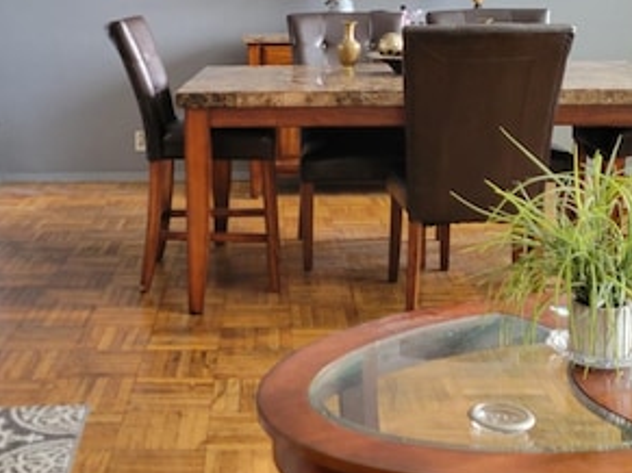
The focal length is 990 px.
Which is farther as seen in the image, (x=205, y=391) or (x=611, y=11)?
(x=611, y=11)

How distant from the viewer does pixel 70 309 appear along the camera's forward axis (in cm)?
315

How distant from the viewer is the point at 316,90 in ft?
9.60

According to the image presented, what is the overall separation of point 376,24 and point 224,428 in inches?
87.2

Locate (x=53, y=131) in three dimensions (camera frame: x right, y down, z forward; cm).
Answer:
(-138, -55, 508)

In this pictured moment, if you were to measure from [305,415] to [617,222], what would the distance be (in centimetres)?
60

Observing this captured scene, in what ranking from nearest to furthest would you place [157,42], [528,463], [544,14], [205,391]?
[528,463], [205,391], [544,14], [157,42]

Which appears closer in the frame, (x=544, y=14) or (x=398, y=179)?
(x=398, y=179)

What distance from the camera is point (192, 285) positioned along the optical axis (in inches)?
120

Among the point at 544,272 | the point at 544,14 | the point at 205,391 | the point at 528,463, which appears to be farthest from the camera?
the point at 544,14

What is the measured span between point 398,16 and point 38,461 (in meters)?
2.54

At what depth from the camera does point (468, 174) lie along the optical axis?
2804 mm

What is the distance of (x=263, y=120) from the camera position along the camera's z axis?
2.92 metres

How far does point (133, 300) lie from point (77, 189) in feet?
6.11

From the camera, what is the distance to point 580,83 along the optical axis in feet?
10.0

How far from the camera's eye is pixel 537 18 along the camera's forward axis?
4069 mm

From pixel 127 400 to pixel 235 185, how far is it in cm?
260

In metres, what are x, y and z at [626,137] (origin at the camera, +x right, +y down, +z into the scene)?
(1.03, -0.33, 3.38)

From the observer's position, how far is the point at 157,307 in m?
3.18

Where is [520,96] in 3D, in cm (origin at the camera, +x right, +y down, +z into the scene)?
(55, -38, 269)

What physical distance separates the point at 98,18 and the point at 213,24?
593mm

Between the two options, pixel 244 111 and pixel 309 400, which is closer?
pixel 309 400

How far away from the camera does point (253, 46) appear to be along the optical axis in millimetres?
4596
